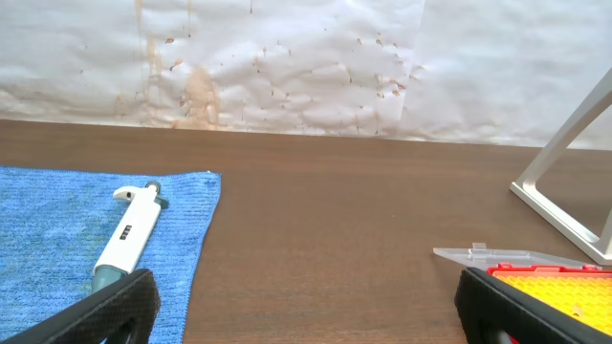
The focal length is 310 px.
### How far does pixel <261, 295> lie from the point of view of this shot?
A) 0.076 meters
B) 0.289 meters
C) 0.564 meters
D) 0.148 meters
B) 0.289 meters

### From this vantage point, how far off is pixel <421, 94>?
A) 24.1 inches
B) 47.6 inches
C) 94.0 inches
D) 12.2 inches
A) 24.1 inches

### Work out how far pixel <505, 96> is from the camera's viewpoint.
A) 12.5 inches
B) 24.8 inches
B) 24.8 inches

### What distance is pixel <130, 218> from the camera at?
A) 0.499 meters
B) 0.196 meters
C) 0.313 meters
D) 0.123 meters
C) 0.313 meters

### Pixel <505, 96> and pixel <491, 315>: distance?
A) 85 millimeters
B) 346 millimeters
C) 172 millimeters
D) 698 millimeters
D) 698 millimeters

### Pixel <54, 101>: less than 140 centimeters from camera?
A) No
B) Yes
B) Yes

